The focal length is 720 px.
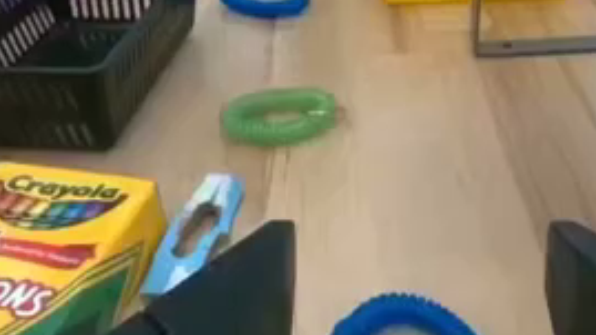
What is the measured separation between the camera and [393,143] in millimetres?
338

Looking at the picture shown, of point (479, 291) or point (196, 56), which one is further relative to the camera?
point (196, 56)

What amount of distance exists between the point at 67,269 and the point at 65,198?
0.130 ft

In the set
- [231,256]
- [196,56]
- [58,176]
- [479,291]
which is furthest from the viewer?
[196,56]

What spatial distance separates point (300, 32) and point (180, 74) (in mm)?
78

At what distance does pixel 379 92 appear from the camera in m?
0.375

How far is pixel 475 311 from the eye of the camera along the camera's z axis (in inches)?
10.04

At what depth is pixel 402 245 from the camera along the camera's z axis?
11.20 inches

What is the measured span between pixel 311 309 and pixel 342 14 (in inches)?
9.38

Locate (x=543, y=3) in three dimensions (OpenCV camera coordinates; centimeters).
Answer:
(15.8, -10.5, 44.3)

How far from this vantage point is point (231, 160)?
33.9 cm

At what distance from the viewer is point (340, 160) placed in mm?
331

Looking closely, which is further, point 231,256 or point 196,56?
point 196,56

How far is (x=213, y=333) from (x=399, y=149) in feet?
0.883

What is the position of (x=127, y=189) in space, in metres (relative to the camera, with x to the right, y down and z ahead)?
(-0.065, 0.008, 0.286)

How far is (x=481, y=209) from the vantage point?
29.6 cm

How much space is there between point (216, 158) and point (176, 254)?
64mm

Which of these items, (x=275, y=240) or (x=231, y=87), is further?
(x=231, y=87)

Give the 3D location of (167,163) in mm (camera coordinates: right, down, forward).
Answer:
(-60, -3, 341)

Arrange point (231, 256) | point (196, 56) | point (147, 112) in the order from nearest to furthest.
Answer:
point (231, 256) < point (147, 112) < point (196, 56)

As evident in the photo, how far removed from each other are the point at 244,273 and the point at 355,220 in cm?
21.5

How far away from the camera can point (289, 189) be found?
0.318m

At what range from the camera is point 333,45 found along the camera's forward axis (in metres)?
0.418
